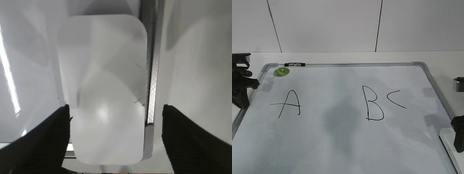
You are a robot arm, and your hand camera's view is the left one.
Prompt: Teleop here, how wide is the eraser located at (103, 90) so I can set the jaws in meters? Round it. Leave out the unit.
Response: 0.07

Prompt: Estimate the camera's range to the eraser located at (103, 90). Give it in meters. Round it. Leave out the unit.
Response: 0.15

